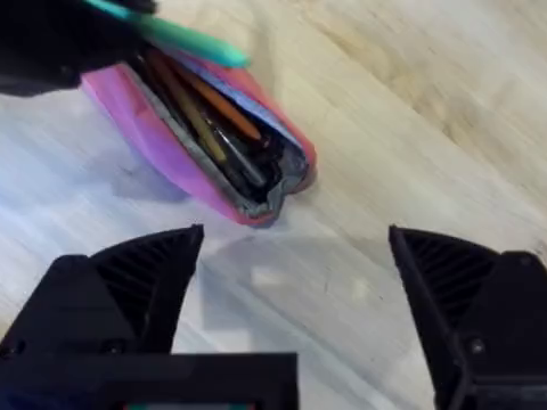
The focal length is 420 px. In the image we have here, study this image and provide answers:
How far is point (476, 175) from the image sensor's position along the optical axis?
15.31 inches

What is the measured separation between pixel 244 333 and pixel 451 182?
0.237 metres

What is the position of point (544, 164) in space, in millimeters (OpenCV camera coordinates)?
(263, -39, 392)

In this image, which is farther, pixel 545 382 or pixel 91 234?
pixel 91 234

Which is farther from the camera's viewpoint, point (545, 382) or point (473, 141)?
point (473, 141)

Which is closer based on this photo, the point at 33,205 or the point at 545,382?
the point at 545,382

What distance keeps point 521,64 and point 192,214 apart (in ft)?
1.141

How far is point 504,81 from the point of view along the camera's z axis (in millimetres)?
393

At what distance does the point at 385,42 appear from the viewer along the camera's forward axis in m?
0.389

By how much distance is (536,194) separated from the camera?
0.391 meters

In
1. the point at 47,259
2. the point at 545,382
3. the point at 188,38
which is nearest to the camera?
the point at 545,382

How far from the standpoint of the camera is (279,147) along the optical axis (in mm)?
352

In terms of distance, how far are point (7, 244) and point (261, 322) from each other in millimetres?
230

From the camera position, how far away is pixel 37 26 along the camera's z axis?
0.139 metres

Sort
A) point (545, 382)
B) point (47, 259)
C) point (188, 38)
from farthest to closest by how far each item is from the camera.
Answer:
point (47, 259), point (188, 38), point (545, 382)

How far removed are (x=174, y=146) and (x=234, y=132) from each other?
0.068 m

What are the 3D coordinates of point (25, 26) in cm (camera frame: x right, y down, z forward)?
(-7.9, -5.7, 13.5)

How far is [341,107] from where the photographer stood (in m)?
0.385

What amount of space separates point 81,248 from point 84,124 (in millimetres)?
110

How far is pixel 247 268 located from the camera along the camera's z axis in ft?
1.236

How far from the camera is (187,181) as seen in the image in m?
0.300

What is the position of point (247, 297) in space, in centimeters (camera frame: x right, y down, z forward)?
(-2.3, 8.3, 37.6)

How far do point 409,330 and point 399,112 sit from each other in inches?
8.05
